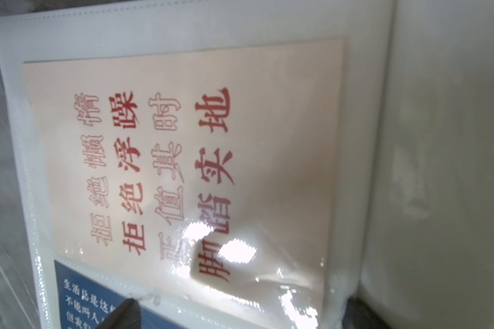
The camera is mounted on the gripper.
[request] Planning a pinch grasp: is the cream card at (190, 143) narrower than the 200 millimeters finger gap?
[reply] Yes
